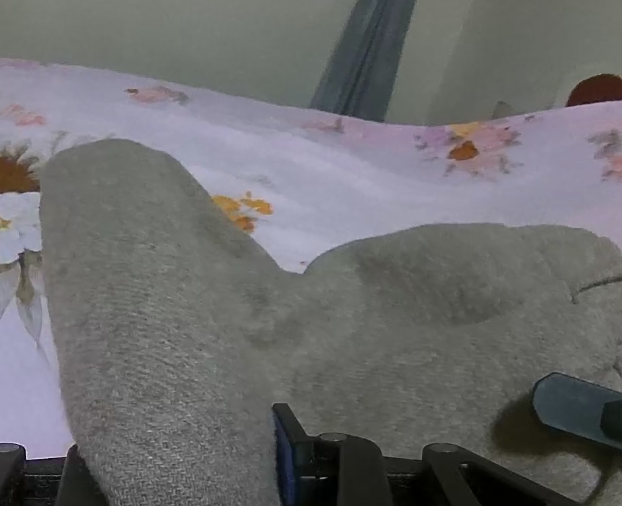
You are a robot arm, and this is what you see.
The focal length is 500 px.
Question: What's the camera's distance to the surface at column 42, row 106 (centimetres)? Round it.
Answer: 66

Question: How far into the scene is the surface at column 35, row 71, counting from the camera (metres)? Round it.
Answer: 0.82

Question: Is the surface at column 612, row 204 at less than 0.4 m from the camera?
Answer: No

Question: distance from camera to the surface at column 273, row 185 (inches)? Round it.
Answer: 27

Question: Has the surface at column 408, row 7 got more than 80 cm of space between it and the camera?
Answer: Yes

